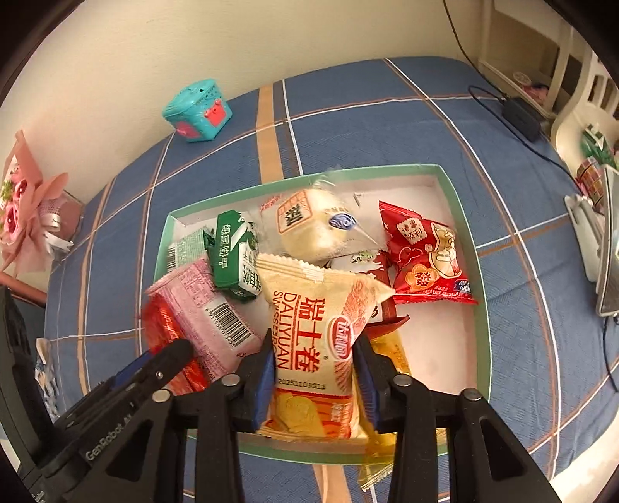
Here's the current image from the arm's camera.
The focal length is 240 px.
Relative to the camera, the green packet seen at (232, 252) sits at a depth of 176 millimetres.
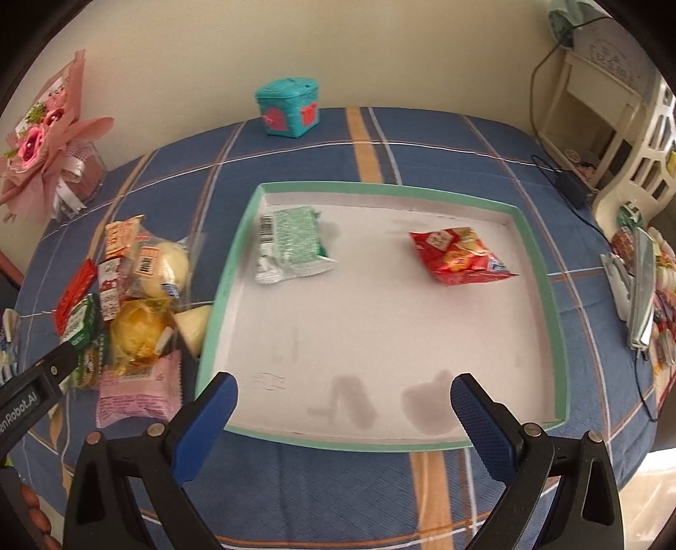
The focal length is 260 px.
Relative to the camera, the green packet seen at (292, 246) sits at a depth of 207 millimetres.
